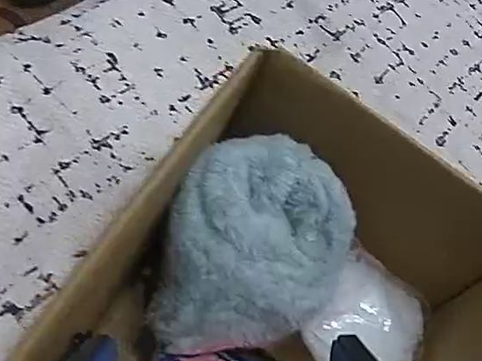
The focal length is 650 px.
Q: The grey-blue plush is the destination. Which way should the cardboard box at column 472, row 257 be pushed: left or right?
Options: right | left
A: left
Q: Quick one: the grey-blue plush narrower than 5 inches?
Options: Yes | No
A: Yes
